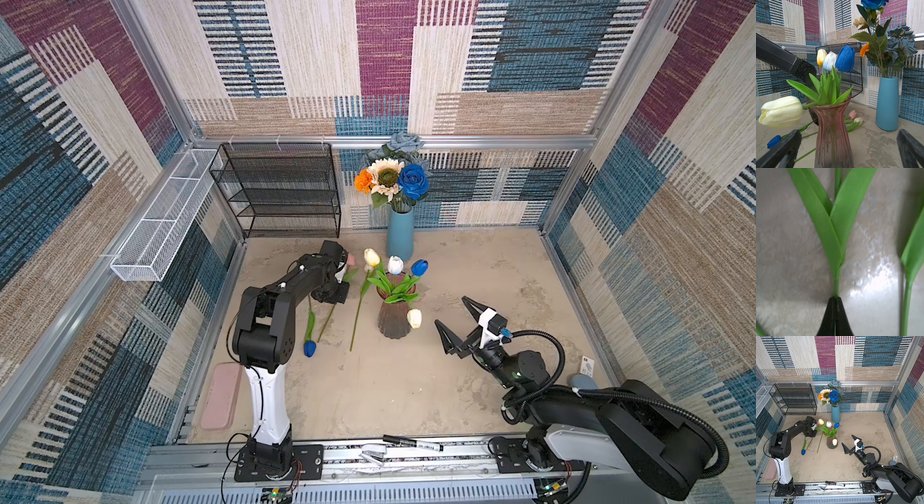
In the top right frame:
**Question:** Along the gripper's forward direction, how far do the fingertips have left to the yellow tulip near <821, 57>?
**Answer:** 20 cm

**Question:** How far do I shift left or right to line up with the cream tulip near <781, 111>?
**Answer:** left 8 cm

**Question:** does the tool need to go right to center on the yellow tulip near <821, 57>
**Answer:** no

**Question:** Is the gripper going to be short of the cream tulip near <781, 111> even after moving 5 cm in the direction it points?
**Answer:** no

